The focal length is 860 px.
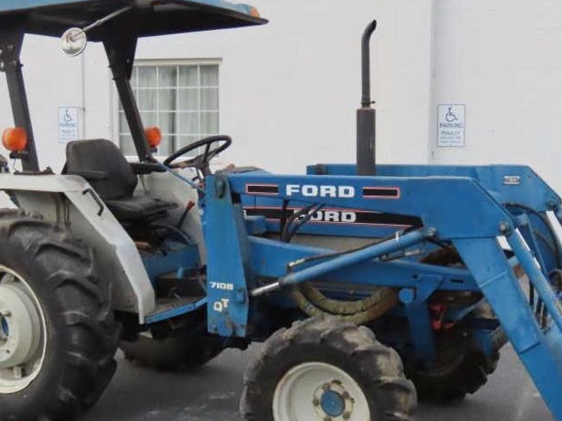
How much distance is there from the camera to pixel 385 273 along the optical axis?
160 inches

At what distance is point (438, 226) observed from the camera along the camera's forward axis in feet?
12.1

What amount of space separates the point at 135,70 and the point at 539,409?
25.8ft

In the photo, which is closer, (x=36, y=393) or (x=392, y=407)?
(x=392, y=407)

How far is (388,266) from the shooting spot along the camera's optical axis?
406 cm

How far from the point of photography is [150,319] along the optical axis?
14.6ft

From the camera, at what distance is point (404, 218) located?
4.30 m

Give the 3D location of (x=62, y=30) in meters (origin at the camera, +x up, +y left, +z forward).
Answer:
(1.04, 1.26, 5.10)

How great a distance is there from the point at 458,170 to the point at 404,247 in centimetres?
109

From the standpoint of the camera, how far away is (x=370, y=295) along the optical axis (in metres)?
4.23

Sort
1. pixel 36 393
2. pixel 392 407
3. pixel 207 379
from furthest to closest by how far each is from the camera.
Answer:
pixel 207 379 → pixel 36 393 → pixel 392 407

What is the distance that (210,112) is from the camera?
10979 millimetres

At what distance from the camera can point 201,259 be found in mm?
5114

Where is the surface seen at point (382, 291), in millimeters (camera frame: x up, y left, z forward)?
(-384, -482, 4059)

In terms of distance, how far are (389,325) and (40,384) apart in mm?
1792

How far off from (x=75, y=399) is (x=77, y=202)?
100cm

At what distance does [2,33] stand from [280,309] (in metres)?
2.09

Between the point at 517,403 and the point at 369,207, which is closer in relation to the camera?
the point at 369,207

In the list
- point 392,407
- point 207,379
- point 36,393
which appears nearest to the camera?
point 392,407

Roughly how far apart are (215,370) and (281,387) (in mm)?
2130

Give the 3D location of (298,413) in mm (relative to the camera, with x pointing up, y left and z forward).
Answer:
(-903, -76, 3781)

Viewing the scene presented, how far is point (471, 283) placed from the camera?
12.8 ft
